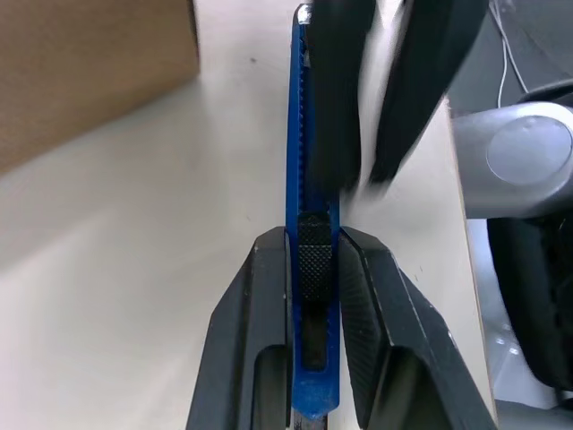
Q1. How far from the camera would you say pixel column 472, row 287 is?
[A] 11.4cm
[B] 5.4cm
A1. A

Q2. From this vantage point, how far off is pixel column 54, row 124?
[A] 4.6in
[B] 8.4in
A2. A

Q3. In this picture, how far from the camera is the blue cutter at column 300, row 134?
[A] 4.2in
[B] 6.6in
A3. A

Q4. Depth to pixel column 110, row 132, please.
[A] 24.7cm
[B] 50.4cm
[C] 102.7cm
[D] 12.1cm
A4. D

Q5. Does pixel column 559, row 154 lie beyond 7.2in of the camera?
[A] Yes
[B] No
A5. A

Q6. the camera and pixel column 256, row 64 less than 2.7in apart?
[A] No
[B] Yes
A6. A

